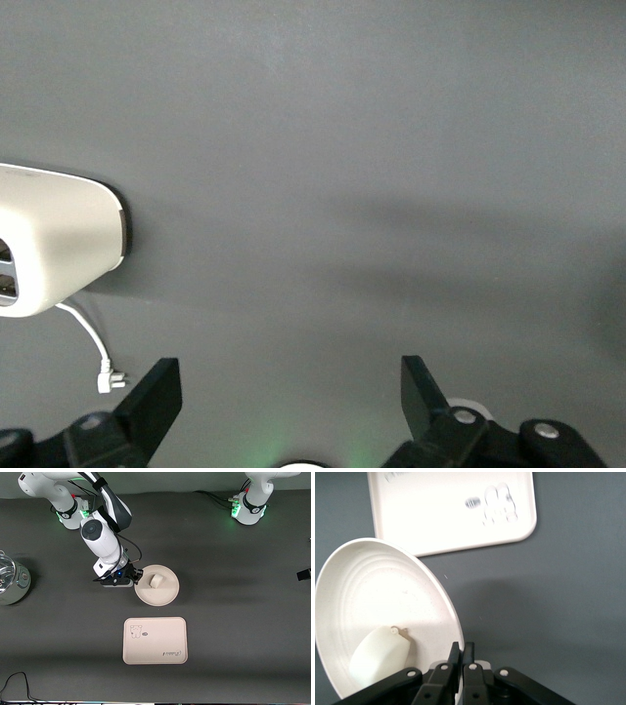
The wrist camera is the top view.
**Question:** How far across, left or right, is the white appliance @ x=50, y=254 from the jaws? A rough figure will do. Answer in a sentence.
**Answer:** The lateral shift required before the jaws line up with the white appliance @ x=50, y=254 is 27 cm left.

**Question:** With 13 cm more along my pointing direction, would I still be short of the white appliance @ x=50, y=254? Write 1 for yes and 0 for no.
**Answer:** 1

